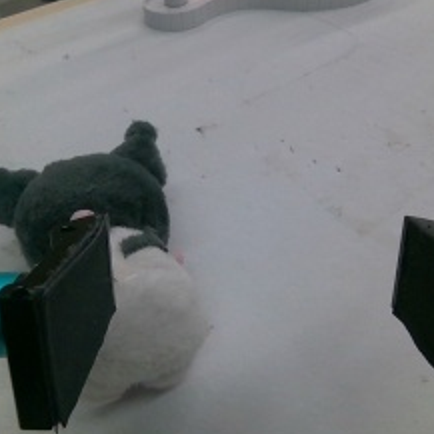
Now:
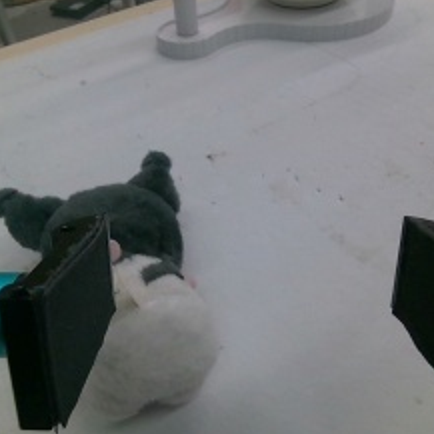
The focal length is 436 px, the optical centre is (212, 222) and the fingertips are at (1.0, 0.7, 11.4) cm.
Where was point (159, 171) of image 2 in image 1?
[143, 141]
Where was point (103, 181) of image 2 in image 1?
[83, 152]
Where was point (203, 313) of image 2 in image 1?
[189, 289]
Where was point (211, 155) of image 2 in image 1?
[200, 127]
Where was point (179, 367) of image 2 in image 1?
[161, 346]
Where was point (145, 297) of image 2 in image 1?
[123, 271]
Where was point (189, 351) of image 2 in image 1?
[173, 329]
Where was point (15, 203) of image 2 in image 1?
out of view
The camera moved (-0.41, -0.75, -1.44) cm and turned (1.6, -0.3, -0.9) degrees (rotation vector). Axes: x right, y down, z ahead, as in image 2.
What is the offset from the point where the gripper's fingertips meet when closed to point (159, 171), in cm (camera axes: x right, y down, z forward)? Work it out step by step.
Match in image 1: (143, 141)
Lens distortion: small
With the camera's turn undone = (143, 141) rotated by (-1.6, 0.3, 0.9) degrees = (147, 153)
Parallax in y = 153 - 171 = -18 px
Pixels from centre = 153 - 222 = -69 px
Depth = (focal length * move down - pixels from centre * move ahead) / parallax = (436 * (-0.75) - (-69) * (-1.44)) / (-18) = (-327 - 99.36) / (-18) = -426.36 / (-18) = 23.7 cm
Right of the camera = (x - centre x) * depth / focal length = (159 - 212) * 23.7 / 436 = -2.9 cm
Down from the camera = (y - centre y) * depth / focal length = (171 - 222) * 23.7 / 436 = -2.8 cm
From the fingertips = (right, down, depth) - fingertips = (-2.9, -2.8, 23.7) - (1.0, 0.7, 11.4) = (-3.9, -3.5, 12.3) cm
Between the fingers? no
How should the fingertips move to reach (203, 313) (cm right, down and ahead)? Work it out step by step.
Match in image 1: (189, 289)
Lens distortion: small
With the camera's turn undone = (189, 289) rotated by (-1.6, 0.3, 0.9) degrees = (190, 301)
Parallax in x = 190 - 203 = -13 px
Pixels from centre = 190 - 212 = -22 px
Depth = (focal length * move right - pixels from centre * move ahead) / parallax = (436 * (-0.41) - (-22) * (-1.44)) / (-13) = (-178.76 - 31.68) / (-13) = -210.44 / (-13) = 16.2 cm
Right of the camera = (x - centre x) * depth / focal length = (203 - 212) * 16.2 / 436 = -0.3 cm
Down from the camera = (y - centre y) * depth / focal length = (313 - 222) * 16.2 / 436 = 3.4 cm
From the fingertips = (right, down, depth) - fingertips = (-0.3, 3.4, 16.2) - (1.0, 0.7, 11.4) = (-1.3, 2.7, 4.8) cm
Between the fingers? no
